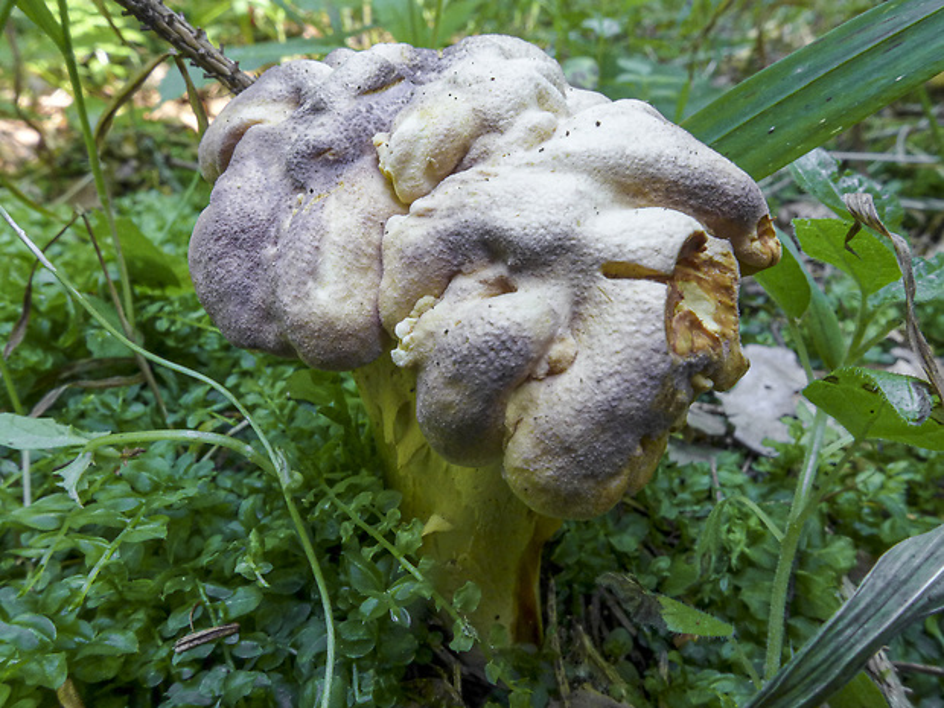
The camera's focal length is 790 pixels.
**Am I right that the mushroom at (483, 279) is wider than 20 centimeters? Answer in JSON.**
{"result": false}

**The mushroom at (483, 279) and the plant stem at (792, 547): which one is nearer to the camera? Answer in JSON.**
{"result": "mushroom"}

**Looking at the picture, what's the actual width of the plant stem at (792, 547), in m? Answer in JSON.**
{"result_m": 0.003}

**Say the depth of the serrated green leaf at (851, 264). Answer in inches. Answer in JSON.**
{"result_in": 6.3}

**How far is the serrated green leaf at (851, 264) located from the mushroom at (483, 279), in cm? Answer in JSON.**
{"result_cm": 8.1}

